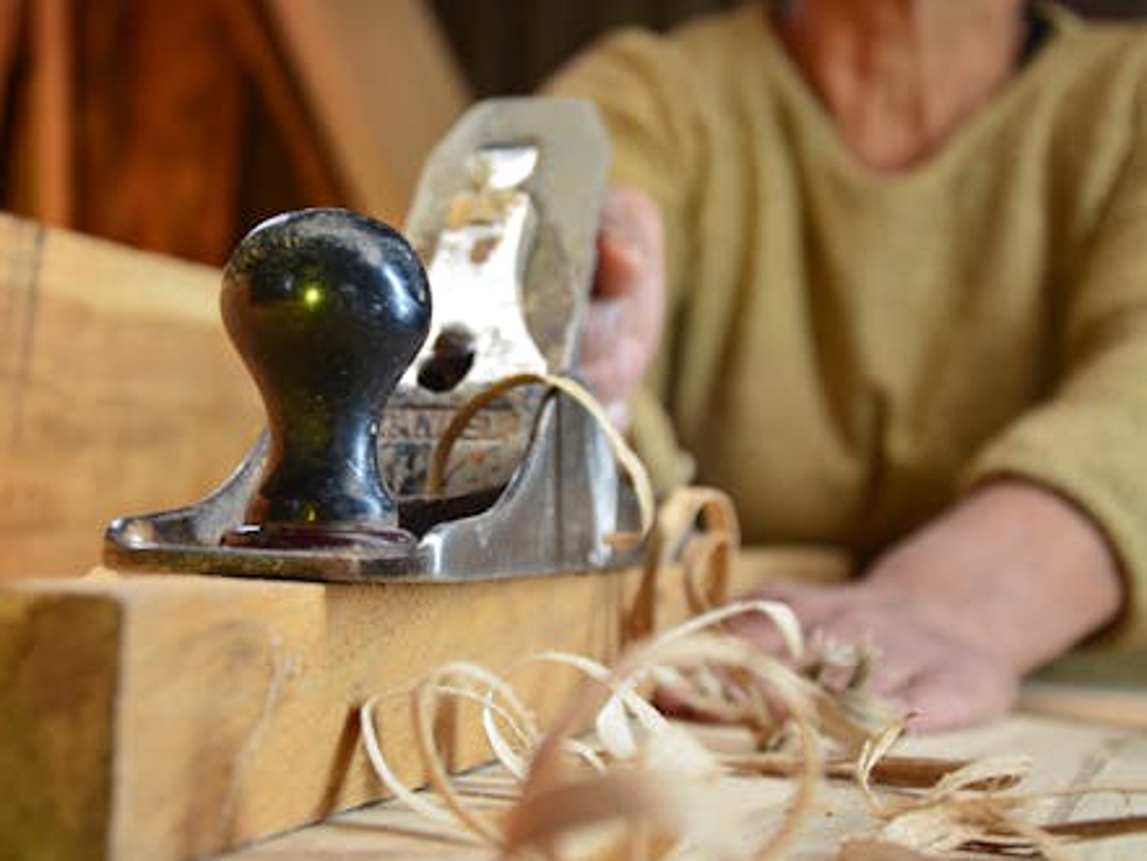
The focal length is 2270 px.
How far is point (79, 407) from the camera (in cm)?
62.7
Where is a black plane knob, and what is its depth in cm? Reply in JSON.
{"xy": [323, 370], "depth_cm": 45.8}
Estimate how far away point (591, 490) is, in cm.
56.1
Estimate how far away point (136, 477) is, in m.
0.660
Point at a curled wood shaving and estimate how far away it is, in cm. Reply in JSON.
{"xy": [589, 407], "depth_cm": 54.6}
